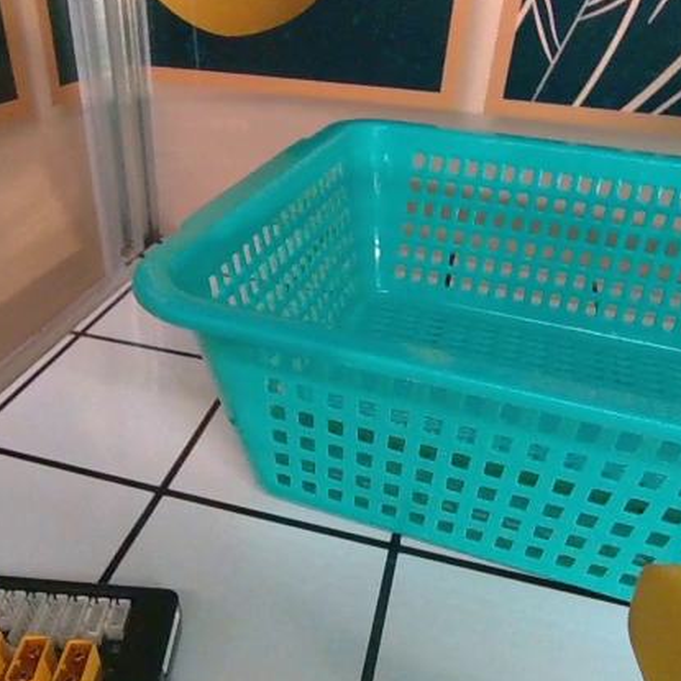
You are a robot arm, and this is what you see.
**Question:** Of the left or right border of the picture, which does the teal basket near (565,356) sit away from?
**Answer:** left

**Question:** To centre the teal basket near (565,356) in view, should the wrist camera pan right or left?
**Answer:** right

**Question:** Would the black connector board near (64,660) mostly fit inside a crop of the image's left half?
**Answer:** yes

